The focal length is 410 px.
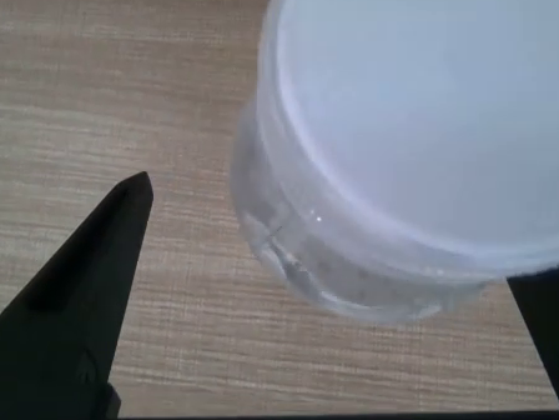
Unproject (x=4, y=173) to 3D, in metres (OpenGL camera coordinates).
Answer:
(-0.165, 0.022, -0.241)

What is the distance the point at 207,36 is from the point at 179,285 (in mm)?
156

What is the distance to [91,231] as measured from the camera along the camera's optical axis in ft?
0.299

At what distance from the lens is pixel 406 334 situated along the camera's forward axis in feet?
0.760

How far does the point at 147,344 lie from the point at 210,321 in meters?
0.037

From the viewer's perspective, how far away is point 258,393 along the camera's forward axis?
0.742 ft

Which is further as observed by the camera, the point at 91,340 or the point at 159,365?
the point at 159,365

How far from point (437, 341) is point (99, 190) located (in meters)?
0.214

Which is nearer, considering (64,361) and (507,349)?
(64,361)

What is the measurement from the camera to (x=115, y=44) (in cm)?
25.7

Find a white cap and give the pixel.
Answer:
[477, 106]

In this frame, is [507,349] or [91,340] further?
[507,349]

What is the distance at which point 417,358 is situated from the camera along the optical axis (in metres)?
0.232

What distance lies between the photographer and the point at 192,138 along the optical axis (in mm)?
245

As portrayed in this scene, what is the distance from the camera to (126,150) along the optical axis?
24.4 cm

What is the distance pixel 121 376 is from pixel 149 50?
196mm

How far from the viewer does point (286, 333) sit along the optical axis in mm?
230

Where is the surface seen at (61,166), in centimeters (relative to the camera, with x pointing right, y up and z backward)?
(-13.0, 2.6, -24.2)
